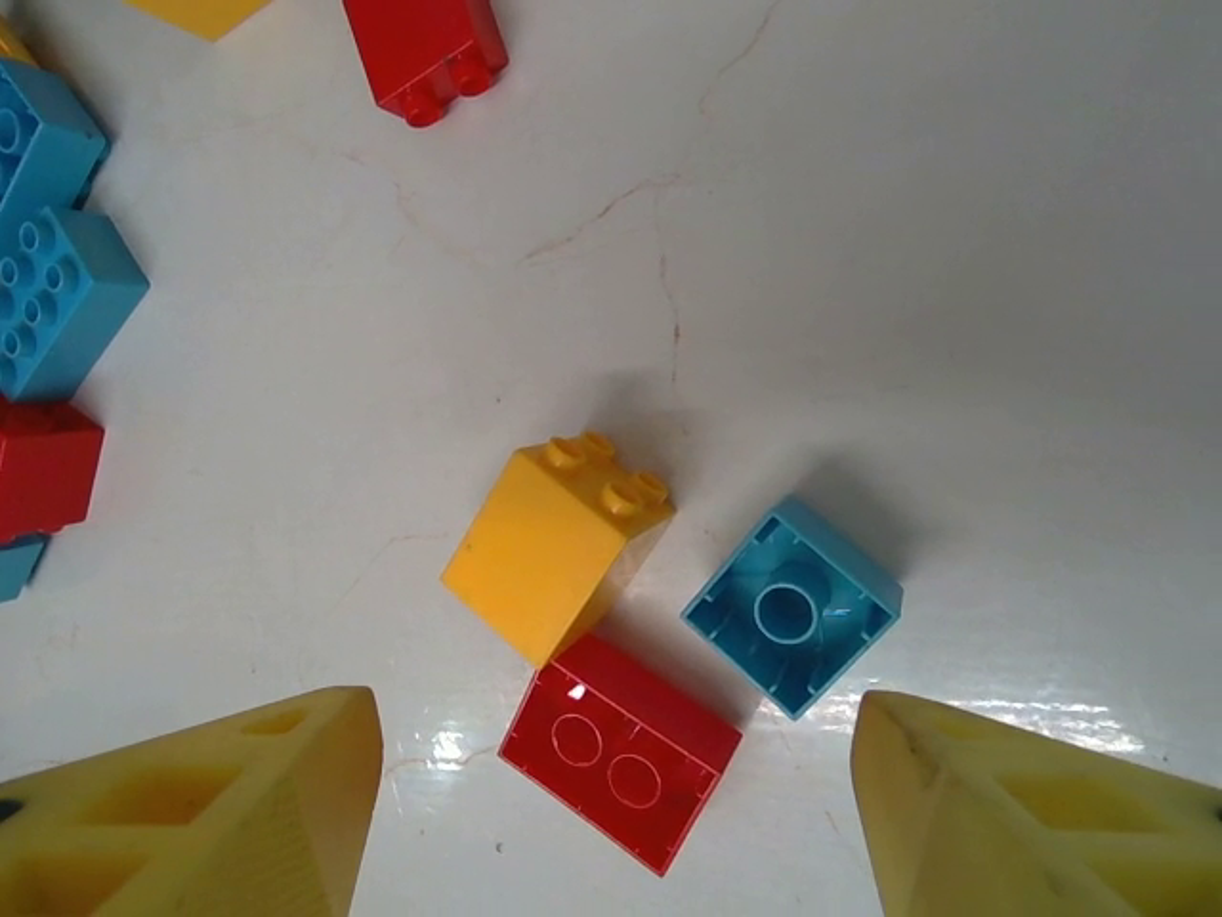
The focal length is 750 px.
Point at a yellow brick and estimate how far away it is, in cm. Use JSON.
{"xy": [566, 526], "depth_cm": 15.8}
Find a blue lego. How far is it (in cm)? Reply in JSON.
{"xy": [799, 602], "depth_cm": 16.1}
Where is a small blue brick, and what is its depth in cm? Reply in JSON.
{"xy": [52, 144], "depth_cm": 22.8}
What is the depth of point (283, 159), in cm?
21.7
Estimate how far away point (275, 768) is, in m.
0.070
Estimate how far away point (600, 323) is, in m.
0.183
